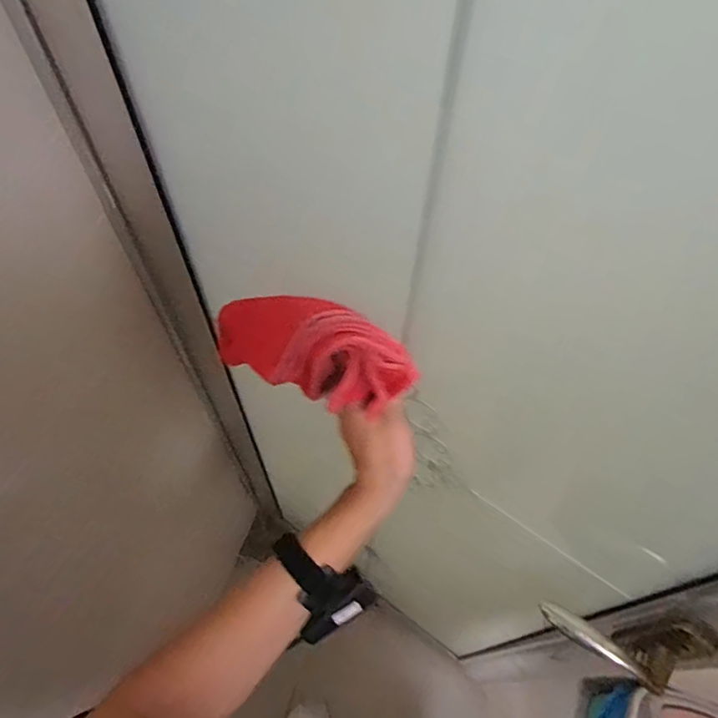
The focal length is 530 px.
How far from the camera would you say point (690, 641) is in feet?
1.518

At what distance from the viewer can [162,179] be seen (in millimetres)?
497

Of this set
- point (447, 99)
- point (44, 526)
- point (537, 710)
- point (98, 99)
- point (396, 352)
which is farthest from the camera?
point (537, 710)

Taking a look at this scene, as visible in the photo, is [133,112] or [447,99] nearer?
[447,99]

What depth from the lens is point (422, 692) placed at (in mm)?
1312

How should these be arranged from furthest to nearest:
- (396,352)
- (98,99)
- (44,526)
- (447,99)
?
(44,526), (98,99), (396,352), (447,99)

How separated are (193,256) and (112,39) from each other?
0.747ft

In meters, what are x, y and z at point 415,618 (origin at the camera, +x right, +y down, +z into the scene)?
(0.145, 0.669, 1.364)

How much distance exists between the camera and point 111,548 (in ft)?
2.811

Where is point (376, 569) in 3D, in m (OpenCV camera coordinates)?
(0.047, 0.551, 1.381)

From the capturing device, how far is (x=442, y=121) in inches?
10.61

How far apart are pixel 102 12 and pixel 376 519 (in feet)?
1.414

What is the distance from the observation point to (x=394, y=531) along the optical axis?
1.380 meters

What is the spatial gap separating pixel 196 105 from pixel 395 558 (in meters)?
1.200

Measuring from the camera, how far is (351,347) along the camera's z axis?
41.6cm

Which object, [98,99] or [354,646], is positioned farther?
[354,646]

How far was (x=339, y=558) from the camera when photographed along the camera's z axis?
430 millimetres

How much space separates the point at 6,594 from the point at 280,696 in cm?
77.0

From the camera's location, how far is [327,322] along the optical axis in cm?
42.1

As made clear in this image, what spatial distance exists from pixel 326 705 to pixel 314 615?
1.042m

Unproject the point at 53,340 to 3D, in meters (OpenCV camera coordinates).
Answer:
(-0.361, -0.022, 0.624)

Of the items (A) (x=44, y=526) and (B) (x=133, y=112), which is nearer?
(B) (x=133, y=112)

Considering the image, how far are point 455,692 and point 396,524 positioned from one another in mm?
422
